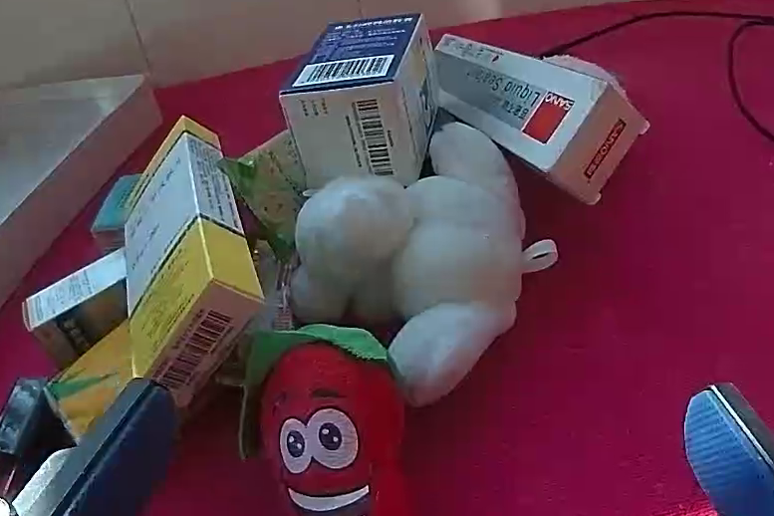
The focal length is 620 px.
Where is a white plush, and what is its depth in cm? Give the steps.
Location: (429, 257)
Opposite edges: (341, 179), (504, 330)
Span in pixels = sqrt((504 - 341)^2 + (330 - 179)^2) = 222 px
Real span ≈ 8.3 cm
Distance = focal length * real span / span in pixels = 620 * 8.3 / 222 = 23.2 cm
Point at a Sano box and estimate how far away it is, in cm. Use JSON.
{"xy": [563, 122], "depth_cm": 23.4}
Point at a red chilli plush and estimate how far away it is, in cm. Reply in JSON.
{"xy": [325, 409], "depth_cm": 17.1}
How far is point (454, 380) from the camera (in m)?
0.208
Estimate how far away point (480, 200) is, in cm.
24.2
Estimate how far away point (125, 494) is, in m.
0.085
